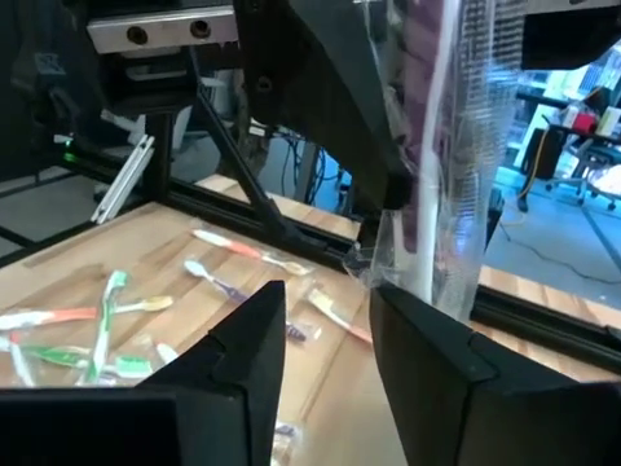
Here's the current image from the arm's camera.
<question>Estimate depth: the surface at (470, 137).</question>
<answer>Around 8.9 cm.</answer>
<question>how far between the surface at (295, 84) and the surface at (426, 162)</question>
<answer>Around 5.2 cm.</answer>
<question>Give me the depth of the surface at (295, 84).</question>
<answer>Around 12.1 cm.</answer>
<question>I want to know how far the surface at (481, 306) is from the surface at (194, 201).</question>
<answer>Around 45.8 cm.</answer>
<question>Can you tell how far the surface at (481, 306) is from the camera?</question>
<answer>Around 57.0 cm.</answer>
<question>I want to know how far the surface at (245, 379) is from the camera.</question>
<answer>Around 6.0 cm.</answer>
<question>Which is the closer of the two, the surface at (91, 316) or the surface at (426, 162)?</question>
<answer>The surface at (426, 162).</answer>
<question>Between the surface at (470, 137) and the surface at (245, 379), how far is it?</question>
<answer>Around 6.6 cm.</answer>
